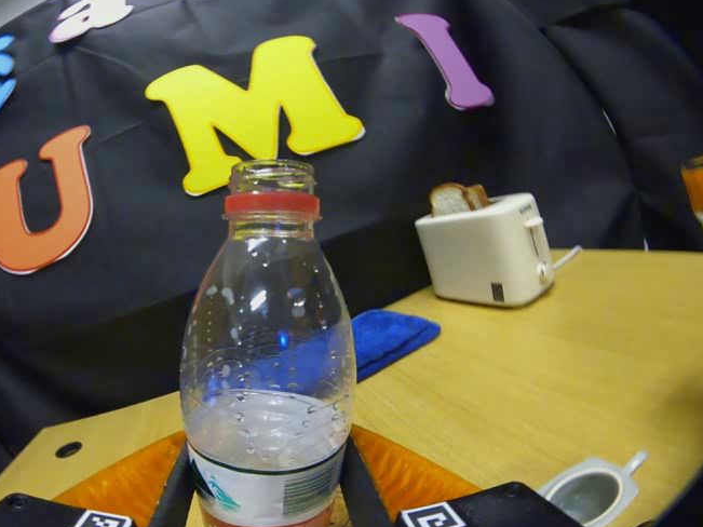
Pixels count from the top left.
Input: For the log: distance between the toaster @ <482, 248> and the surface at <258, 363>?
Output: 0.441 m
Input: In this photo, does the surface at <258, 363> lie less than 0.2 m from the point the shot was taken from? (yes/no)
Output: Yes
Input: Is the camera more than 1 m away from the surface at <69, 122>? (yes/no)
Output: No
Input: Depth of the toaster @ <482, 248> from the viewer?
Output: 0.471 m
Input: How far does the surface at <109, 64> sit from the surface at <86, 516>?
Output: 0.772 m
